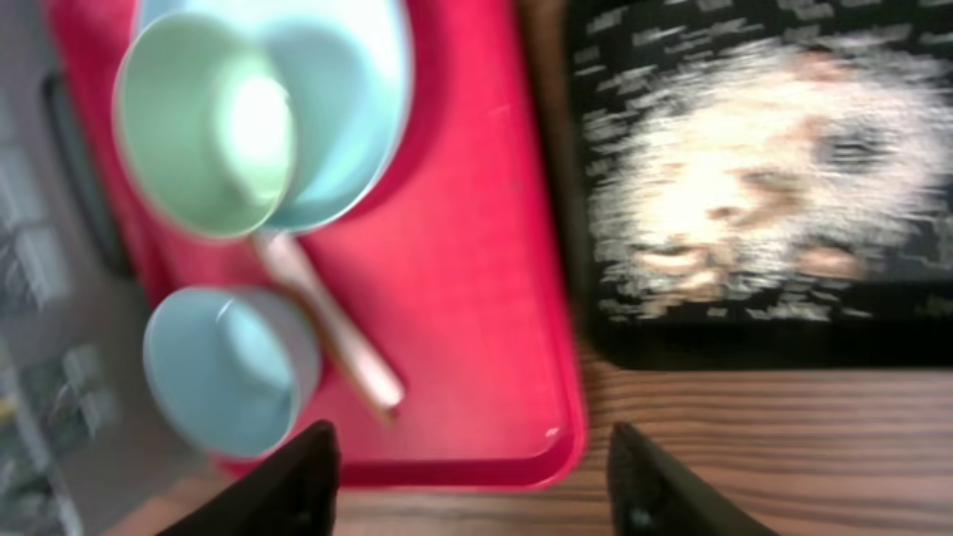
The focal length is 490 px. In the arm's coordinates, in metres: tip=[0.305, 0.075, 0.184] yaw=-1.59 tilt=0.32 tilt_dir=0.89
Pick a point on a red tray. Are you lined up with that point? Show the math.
Red tray: at (438, 262)
Where the gripper would land: (556, 256)
Offset right in the image ≈ -0.073 m
Offset up in the image ≈ -0.011 m
Image right, in the arm's axes = (cos(yaw), sin(yaw)) = (cos(-1.59), sin(-1.59)) = (-0.019, -1.000)
Image up, in the arm's axes = (-sin(yaw), cos(yaw)) = (1.000, -0.019)
Move = offset right · image right + offset up · image up = -0.073 · (-0.019, -1.000) + (-0.011) · (1.000, -0.019) = (-0.010, 0.073) m
Target = tip + move = (0.305, 0.075) + (-0.010, 0.073) = (0.295, 0.148) m
Length of the move = √((-0.010)² + 0.073²) = 0.074 m
Lined up (within 0.02 m)? 0.074 ≥ 0.02, so no
